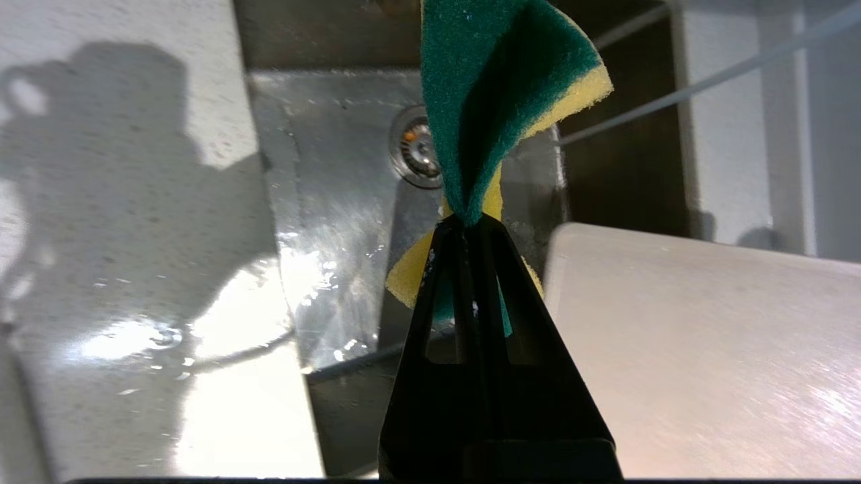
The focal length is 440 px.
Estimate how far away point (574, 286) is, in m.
0.30
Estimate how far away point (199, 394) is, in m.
0.30
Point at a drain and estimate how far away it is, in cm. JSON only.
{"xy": [411, 150], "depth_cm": 62.1}
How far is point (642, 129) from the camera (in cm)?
60.5
